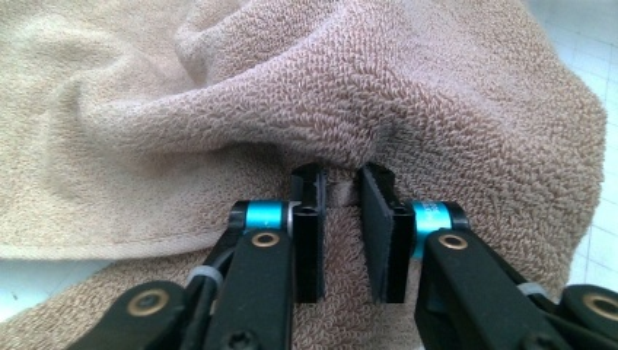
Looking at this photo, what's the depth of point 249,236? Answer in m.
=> 0.071 m or so.
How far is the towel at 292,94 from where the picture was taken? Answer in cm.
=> Its depth is about 9.2 cm.
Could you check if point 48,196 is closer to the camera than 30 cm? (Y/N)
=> Y
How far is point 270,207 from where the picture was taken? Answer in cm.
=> The depth is 8.2 cm.
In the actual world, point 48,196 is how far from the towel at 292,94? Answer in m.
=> Estimated: 0.145 m.
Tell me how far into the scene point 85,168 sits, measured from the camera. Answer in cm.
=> It's roughly 16.1 cm from the lens.
